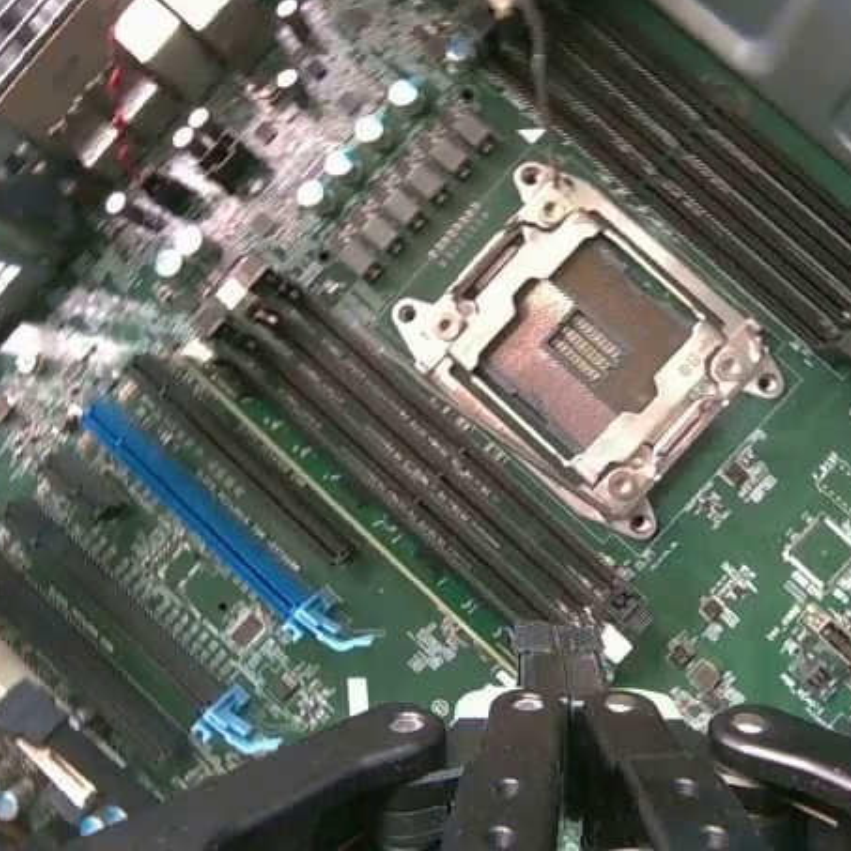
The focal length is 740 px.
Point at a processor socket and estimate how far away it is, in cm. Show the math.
Location: (579, 342)
Opposite edges: (478, 257), (692, 439)
Span in the image = √((692 − 478)² + (439 − 257)²) = 281 px
Actual span ≈ 8.3 cm
Distance from the camera = focal length × actual span ÷ span in the image = 740 × 8.3 ÷ 281 = 21.9 cm
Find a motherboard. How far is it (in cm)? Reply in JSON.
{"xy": [457, 329], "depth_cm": 21.9}
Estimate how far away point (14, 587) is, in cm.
22.7
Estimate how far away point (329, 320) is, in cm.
22.3
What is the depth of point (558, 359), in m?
0.220
